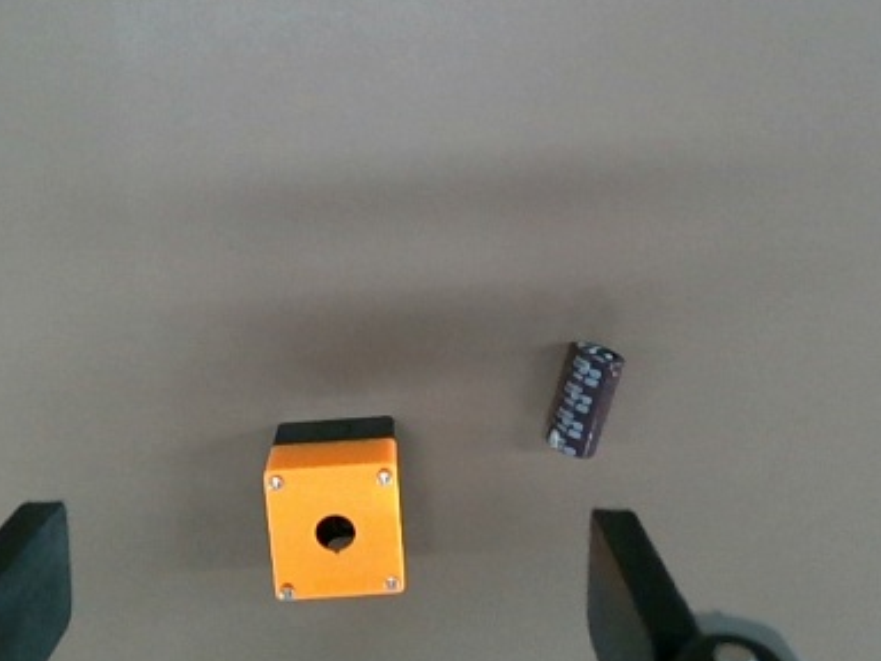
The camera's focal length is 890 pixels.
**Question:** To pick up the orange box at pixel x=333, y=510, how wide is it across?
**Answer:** Best guess: 7.3 centimetres.

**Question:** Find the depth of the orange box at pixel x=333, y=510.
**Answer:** Looks like 48.0 centimetres.

